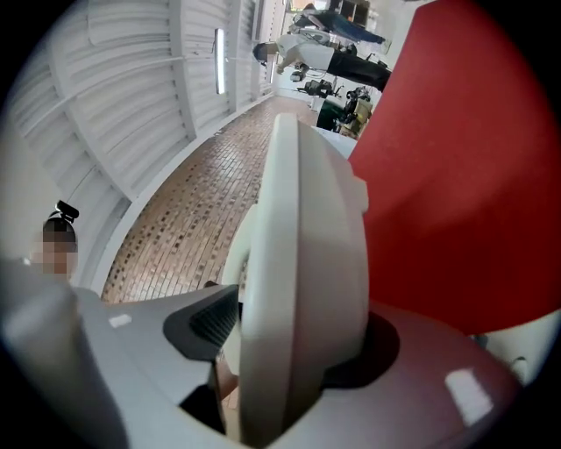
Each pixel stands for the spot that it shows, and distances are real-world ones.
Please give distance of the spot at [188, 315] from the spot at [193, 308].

0.5cm

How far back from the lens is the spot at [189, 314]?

4.1cm

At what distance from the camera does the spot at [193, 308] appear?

4.5cm

